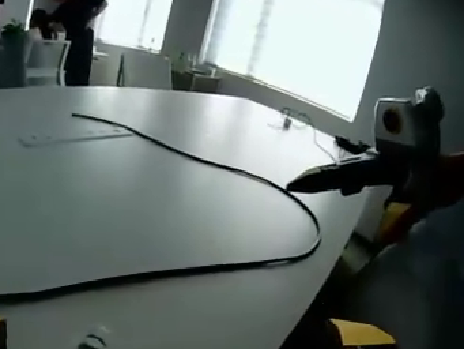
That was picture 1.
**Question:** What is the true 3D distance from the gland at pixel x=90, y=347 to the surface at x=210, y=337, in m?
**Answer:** 0.12 m.

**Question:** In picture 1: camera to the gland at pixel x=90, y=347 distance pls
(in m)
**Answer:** 0.18 m.

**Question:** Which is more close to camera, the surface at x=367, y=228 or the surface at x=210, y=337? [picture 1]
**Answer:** The surface at x=210, y=337.

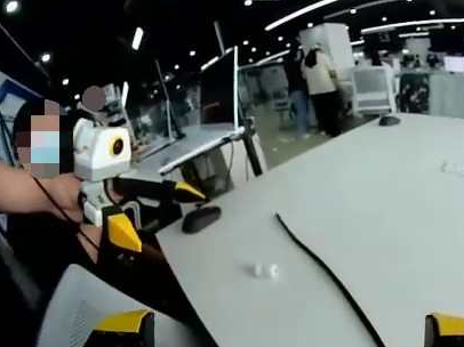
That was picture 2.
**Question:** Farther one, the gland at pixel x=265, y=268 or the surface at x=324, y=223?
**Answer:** The surface at x=324, y=223.

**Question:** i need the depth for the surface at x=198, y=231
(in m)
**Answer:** 0.52 m.

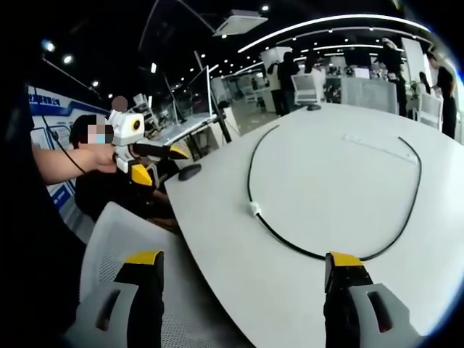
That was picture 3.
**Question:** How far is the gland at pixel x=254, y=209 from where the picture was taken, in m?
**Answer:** 0.30 m.

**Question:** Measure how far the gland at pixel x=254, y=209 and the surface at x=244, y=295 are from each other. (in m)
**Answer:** 0.17 m.

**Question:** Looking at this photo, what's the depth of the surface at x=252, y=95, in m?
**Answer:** 4.41 m.

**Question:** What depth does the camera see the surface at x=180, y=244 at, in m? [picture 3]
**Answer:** 0.34 m.

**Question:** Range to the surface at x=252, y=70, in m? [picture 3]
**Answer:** 4.35 m.

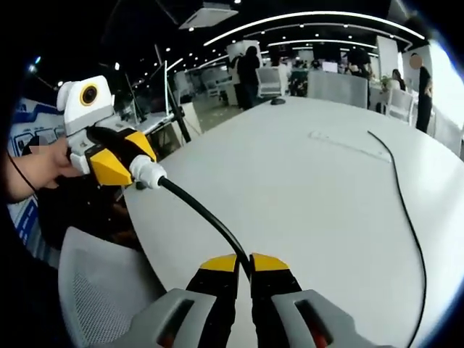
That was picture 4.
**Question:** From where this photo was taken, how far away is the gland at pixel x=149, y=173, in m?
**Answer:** 0.10 m.

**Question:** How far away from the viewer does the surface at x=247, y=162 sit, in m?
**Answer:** 0.43 m.

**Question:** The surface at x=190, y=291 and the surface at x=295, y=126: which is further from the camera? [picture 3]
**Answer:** The surface at x=295, y=126.

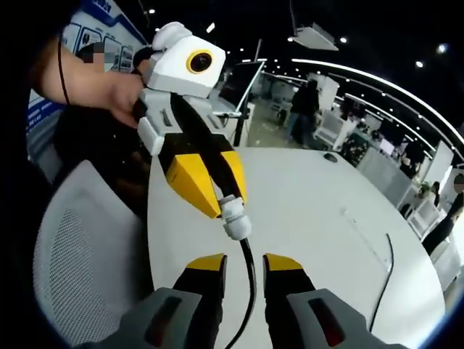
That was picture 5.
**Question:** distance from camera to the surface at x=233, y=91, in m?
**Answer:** 0.61 m.

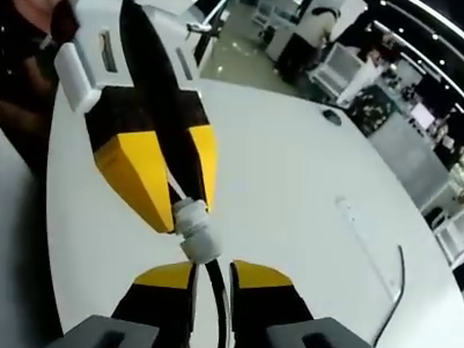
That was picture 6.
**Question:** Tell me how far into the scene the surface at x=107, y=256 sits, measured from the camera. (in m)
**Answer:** 0.25 m.

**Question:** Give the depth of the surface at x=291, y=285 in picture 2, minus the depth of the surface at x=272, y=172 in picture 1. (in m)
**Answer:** -0.50 m.

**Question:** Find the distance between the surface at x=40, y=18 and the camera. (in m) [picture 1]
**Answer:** 2.13 m.

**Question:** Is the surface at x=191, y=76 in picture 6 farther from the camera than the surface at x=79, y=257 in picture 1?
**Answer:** No.

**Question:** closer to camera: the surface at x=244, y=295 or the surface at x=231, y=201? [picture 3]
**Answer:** The surface at x=244, y=295.

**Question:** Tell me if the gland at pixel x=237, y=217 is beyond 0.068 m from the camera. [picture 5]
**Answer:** Yes.

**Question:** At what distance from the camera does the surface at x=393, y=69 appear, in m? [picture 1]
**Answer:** 1.96 m.

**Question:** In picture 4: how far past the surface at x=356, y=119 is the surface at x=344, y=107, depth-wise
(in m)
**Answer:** 0.17 m.

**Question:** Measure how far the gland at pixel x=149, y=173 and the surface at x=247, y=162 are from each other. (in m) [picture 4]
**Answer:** 0.34 m.

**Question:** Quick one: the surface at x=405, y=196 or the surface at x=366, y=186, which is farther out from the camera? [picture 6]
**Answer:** The surface at x=405, y=196.

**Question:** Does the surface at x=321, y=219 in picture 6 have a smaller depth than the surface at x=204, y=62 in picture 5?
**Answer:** No.

